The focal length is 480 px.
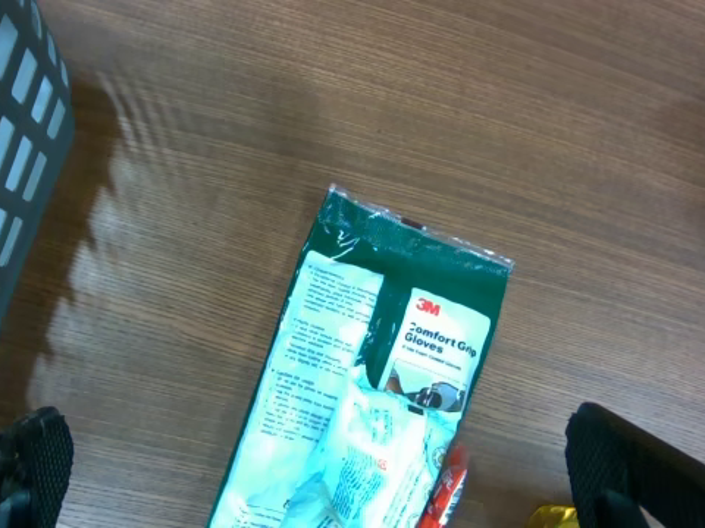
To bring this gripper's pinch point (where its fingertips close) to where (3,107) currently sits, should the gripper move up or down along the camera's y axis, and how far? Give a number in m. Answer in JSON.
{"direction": "up", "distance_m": 0.100}

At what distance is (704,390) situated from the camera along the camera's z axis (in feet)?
1.176

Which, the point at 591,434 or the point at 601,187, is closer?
the point at 591,434

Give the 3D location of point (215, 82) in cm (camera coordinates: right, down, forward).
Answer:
(-9.3, -12.3, 31.6)

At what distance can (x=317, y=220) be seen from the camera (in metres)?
0.311

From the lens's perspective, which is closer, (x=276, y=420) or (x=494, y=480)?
(x=276, y=420)

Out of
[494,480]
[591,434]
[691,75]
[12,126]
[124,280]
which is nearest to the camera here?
[591,434]

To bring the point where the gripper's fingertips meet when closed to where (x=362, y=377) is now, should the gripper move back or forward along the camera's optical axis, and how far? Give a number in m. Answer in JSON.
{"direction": "forward", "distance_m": 0.194}

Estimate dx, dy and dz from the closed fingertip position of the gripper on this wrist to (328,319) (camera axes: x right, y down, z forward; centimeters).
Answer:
(-0.8, 0.0, 20.1)

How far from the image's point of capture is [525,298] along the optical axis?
0.340m

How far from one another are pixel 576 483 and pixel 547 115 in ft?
1.071

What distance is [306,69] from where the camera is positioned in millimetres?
331

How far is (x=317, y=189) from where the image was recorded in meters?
0.321

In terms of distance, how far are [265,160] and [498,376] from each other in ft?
0.703

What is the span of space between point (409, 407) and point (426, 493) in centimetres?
4.6

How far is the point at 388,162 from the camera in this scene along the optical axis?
0.333m

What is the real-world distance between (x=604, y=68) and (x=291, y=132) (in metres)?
0.249

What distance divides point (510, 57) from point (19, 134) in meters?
0.326

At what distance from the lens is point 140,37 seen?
310 mm

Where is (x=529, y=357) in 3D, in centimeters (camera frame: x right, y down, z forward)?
(12.1, 6.4, 33.5)

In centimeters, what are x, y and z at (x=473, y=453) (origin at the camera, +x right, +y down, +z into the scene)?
(7.9, 12.5, 31.9)

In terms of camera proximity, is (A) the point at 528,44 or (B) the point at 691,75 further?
(B) the point at 691,75

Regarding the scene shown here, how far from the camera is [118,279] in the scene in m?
0.288

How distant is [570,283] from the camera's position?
1.143 ft

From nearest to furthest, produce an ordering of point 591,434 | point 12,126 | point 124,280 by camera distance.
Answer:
point 591,434, point 12,126, point 124,280

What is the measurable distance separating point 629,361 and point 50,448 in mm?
368

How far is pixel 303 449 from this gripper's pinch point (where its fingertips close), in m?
0.201
